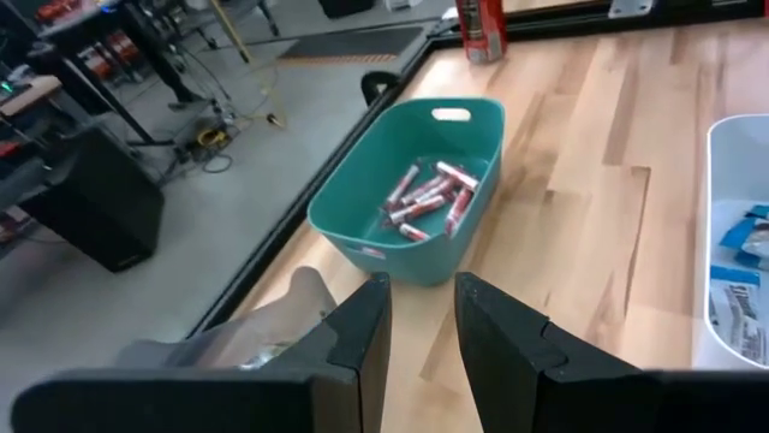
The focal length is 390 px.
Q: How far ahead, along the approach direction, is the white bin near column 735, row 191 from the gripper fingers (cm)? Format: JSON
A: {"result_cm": 19.9}
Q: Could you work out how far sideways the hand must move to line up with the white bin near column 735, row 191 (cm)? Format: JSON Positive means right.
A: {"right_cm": 26.5}
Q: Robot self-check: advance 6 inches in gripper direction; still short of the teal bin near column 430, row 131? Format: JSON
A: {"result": true}
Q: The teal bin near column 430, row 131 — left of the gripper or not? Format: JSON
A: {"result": false}
